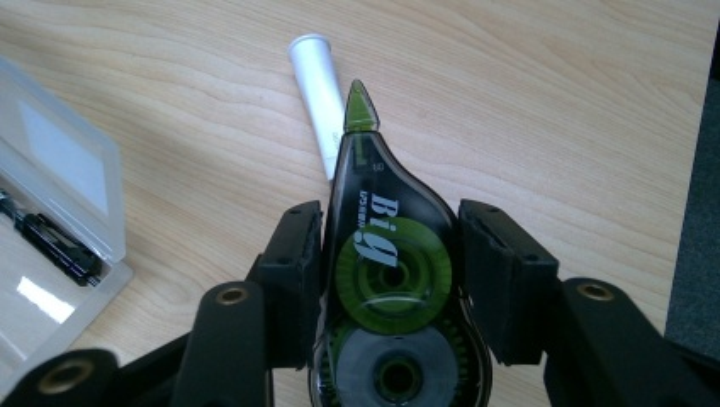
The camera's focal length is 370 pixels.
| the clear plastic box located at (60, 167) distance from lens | 6 inches. |
